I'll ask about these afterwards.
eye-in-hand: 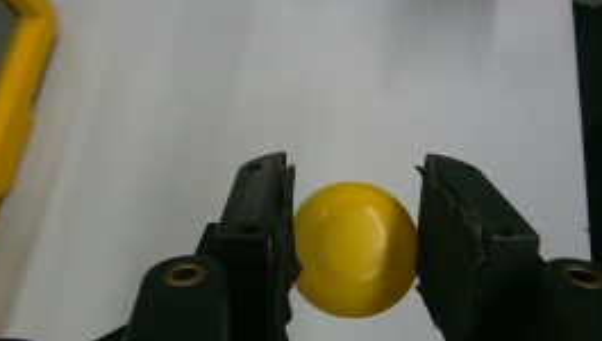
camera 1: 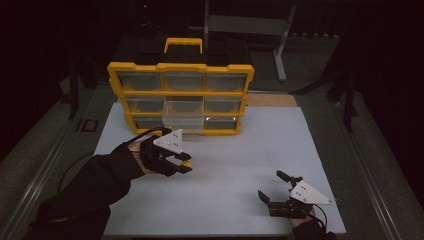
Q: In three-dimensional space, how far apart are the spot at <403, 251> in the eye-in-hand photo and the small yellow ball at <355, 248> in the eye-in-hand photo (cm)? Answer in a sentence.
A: A string stretched from the spot at <403, 251> in the eye-in-hand photo to the small yellow ball at <355, 248> in the eye-in-hand photo would measure 0.9 cm.
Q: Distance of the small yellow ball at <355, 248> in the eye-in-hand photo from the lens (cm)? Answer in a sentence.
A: Looking through the camera, the small yellow ball at <355, 248> in the eye-in-hand photo is about 8.6 cm away.
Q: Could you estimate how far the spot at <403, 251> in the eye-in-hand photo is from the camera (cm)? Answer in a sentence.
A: The distance between the lens and the spot at <403, 251> in the eye-in-hand photo is 8.8 cm.
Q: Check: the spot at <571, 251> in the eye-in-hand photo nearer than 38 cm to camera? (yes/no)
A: yes
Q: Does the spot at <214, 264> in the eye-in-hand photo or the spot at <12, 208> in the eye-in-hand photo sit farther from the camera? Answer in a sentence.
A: When the spot at <214, 264> in the eye-in-hand photo and the spot at <12, 208> in the eye-in-hand photo are compared by camera distance, the farther is the spot at <12, 208> in the eye-in-hand photo.
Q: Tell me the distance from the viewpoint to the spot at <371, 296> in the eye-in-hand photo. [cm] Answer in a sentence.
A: By my estimate, the spot at <371, 296> in the eye-in-hand photo is 8.5 cm from the camera.
